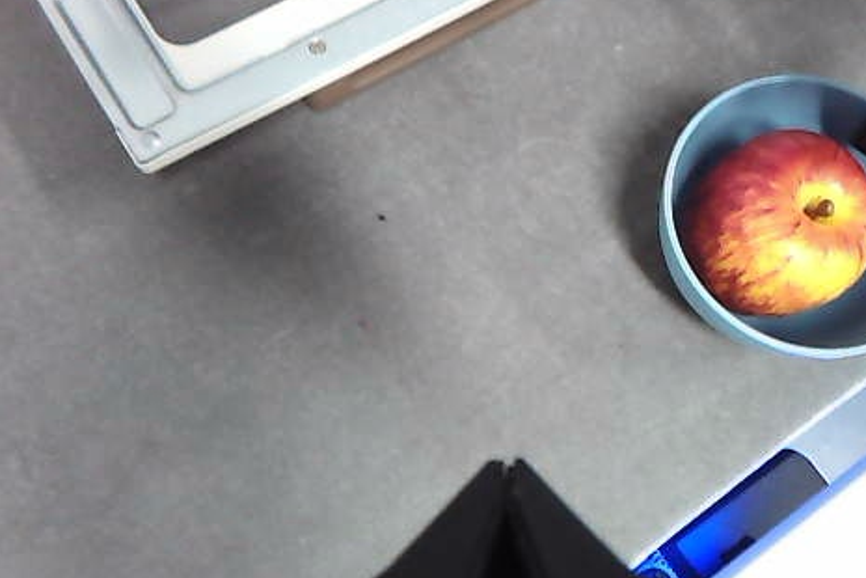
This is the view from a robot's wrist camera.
camera-to-apple at 779,226 distance: 0.33 meters
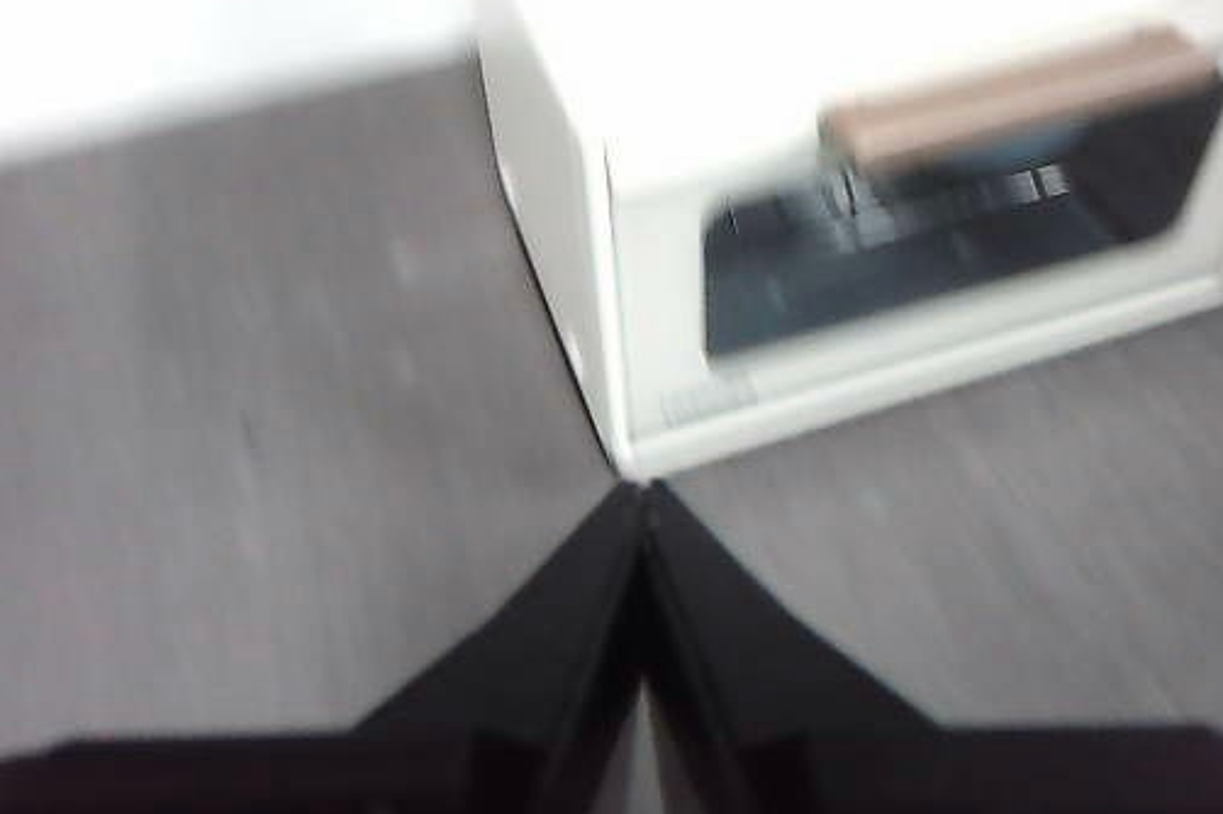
camera-to-handle at 909,127 distance: 0.36 meters
